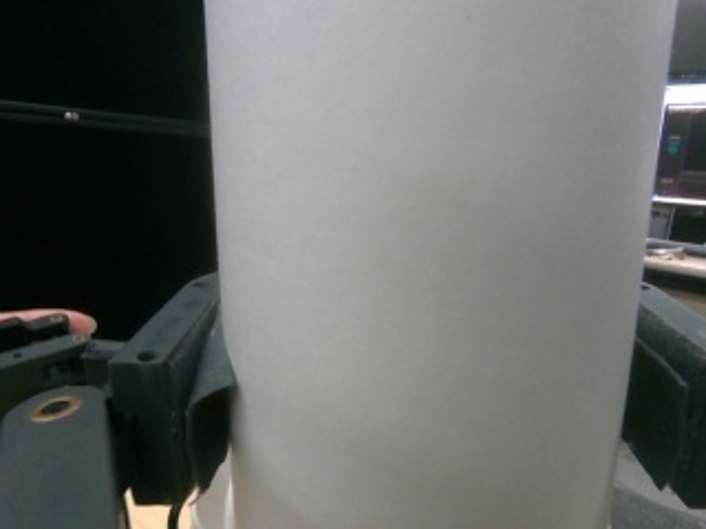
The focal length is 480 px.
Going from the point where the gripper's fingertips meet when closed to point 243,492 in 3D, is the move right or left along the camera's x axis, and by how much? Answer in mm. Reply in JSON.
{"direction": "left", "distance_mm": 29}

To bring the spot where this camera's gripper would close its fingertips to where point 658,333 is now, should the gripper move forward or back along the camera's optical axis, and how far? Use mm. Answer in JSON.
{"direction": "back", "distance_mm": 37}

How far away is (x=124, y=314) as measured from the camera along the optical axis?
1.237 metres

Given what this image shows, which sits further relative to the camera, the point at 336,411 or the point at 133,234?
the point at 133,234

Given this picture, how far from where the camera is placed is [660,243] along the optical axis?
1641 millimetres

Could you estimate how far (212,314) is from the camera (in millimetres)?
84

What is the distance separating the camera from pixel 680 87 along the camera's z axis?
11.659 feet

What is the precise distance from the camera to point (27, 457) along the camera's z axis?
0.175 feet

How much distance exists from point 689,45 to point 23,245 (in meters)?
4.387

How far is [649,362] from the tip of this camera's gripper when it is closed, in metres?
0.052

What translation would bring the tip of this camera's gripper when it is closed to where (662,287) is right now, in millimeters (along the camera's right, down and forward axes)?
(644, 43, 879)

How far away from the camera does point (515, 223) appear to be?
0.052m

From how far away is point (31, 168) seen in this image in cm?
104.4

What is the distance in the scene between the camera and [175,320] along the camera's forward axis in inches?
3.08

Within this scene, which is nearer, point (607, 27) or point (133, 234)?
point (607, 27)

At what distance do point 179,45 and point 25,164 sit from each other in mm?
473

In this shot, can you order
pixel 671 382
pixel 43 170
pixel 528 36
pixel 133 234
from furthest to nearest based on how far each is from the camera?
pixel 133 234 → pixel 43 170 → pixel 671 382 → pixel 528 36

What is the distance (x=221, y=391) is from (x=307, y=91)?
0.043 m

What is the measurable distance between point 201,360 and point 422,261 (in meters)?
0.042

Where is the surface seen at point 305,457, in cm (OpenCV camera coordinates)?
(-0.6, 2.5, 6.3)

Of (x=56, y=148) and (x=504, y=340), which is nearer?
(x=504, y=340)

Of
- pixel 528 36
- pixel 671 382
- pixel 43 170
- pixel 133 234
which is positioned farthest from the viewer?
pixel 133 234

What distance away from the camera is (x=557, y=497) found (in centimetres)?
6.3

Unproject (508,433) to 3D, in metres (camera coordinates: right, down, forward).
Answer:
(0.019, 0.021, 0.058)

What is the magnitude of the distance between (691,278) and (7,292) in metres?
1.440

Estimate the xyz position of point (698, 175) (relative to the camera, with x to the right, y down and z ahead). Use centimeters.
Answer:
(119.3, -30.9, 160.9)

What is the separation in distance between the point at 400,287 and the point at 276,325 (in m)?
0.017
